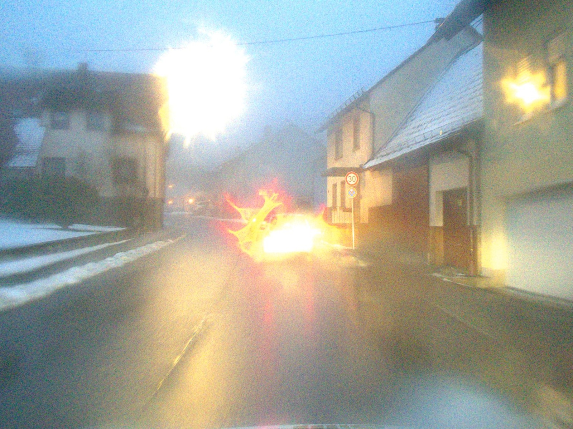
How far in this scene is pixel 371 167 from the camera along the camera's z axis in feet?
80.1

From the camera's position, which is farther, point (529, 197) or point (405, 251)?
point (405, 251)

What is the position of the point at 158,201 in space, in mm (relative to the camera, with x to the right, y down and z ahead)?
(-7552, -715, 34391)

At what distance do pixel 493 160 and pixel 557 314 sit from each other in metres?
5.04

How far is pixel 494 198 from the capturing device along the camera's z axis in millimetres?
13730

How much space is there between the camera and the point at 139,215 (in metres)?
30.5

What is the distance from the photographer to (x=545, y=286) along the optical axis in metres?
11.9

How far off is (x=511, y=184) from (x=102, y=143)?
26.5 m

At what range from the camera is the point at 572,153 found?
33.6 ft

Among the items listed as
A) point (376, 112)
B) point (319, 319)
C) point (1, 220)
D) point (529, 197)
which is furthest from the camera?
point (1, 220)

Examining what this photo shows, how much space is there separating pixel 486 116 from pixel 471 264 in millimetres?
3685

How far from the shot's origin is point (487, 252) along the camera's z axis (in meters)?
14.2

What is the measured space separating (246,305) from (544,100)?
275 inches

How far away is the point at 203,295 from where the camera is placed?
10.7m

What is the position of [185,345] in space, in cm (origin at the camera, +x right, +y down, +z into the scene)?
(-116, 145, 672)

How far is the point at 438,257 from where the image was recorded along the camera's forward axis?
1739cm

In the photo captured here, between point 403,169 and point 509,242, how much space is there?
7343 mm

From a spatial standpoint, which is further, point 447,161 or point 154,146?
point 154,146

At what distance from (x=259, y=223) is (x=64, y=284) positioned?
18.1 meters

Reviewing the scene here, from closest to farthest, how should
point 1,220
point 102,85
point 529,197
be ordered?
point 529,197
point 1,220
point 102,85

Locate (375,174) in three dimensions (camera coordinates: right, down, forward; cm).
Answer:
(372, -159, 2406)

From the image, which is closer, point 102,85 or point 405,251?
point 405,251

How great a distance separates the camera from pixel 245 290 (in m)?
11.3
